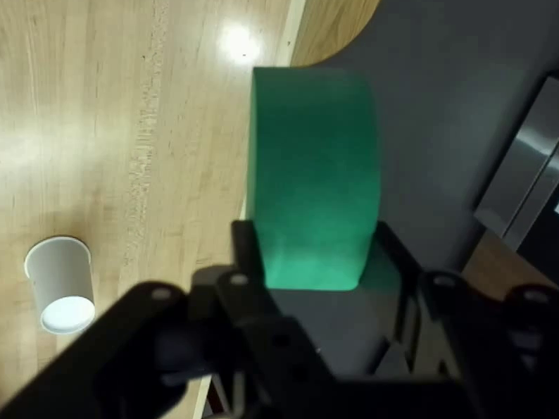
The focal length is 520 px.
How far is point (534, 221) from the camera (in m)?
2.646
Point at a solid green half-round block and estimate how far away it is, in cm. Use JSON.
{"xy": [314, 182], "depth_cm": 16.2}
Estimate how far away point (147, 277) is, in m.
0.732
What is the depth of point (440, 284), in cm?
12.5
